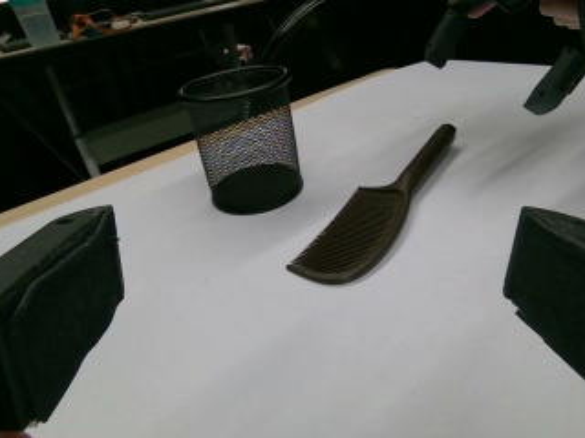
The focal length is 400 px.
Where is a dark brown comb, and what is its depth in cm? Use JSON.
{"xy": [348, 249], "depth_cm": 26.0}
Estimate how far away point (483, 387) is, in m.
0.169
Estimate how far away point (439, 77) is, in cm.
59.5
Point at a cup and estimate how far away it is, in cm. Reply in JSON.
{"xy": [234, 101], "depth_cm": 28.0}
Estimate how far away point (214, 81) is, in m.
0.319
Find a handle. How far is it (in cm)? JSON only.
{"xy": [426, 159], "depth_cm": 32.9}
